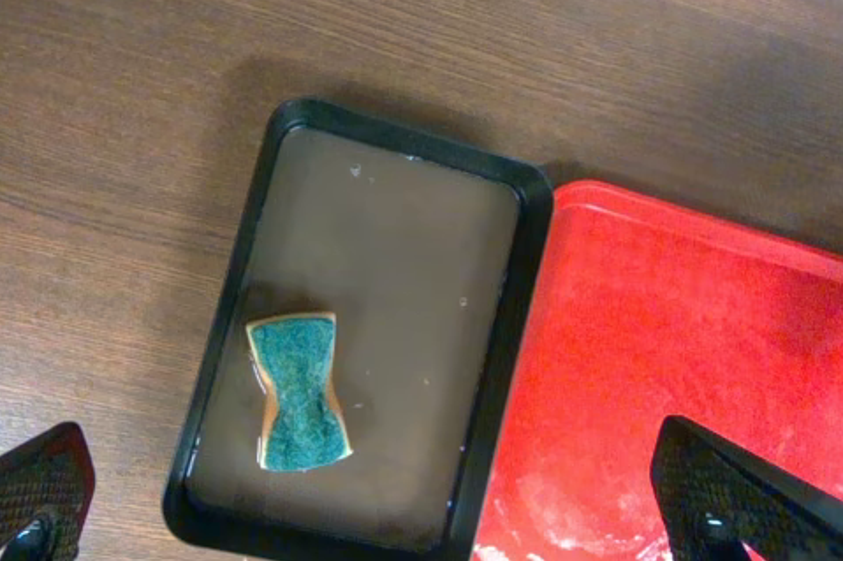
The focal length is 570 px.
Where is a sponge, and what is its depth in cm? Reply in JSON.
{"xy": [301, 444], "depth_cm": 34.4}
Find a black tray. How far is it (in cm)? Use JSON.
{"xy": [205, 526], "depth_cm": 34.0}
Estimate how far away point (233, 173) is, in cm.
37.8
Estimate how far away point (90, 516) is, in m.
0.350
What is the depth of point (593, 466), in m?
0.400
